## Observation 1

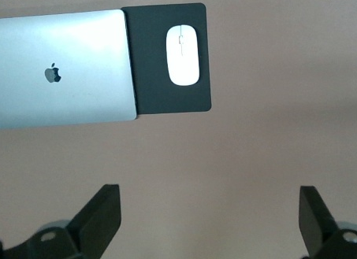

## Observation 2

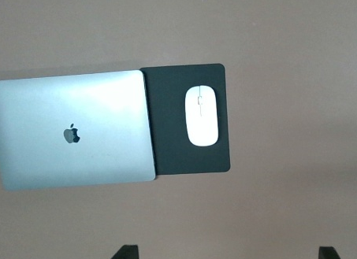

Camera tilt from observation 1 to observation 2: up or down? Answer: up
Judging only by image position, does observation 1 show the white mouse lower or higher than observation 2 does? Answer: higher
